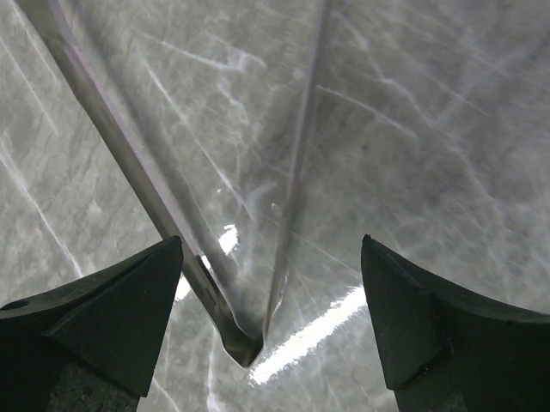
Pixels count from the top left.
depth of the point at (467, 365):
0.063 meters
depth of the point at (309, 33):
0.159 meters
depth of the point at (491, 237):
0.164 meters
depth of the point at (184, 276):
0.198 meters
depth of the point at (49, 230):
0.208 meters
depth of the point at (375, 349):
0.187 meters
